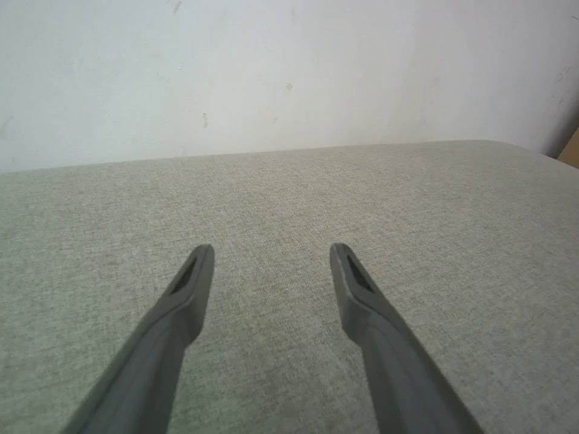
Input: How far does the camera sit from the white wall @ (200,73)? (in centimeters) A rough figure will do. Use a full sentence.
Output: The depth of the white wall @ (200,73) is 37 cm.
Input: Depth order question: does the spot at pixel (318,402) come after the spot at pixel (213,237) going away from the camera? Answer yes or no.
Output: no
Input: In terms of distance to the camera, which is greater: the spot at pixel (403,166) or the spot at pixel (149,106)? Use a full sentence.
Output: Ranking the spot at pixel (403,166) and the spot at pixel (149,106) by depth, the farther comes out as the spot at pixel (149,106).
